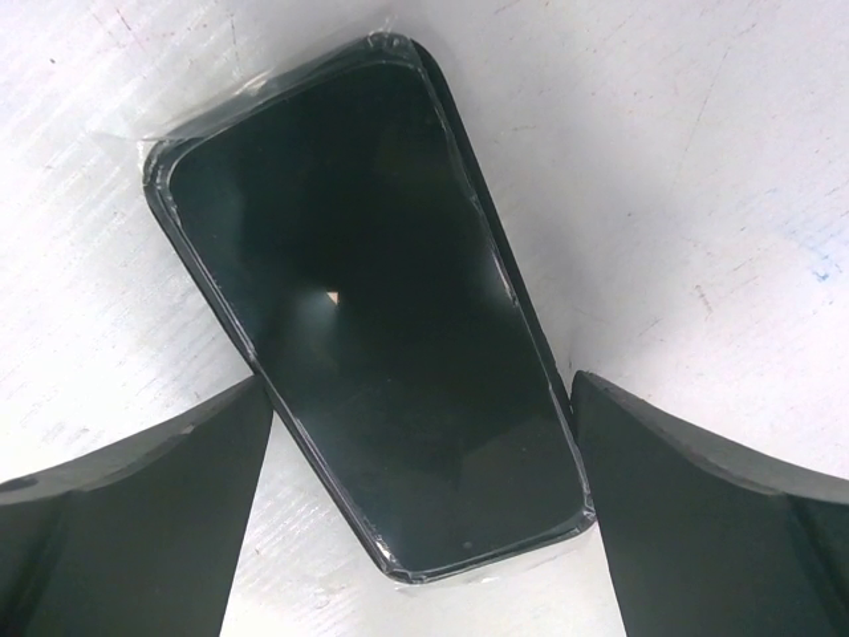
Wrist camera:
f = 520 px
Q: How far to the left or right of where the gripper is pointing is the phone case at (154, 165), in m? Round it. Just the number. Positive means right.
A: -0.06
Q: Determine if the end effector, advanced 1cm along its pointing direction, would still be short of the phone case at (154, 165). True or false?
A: True.
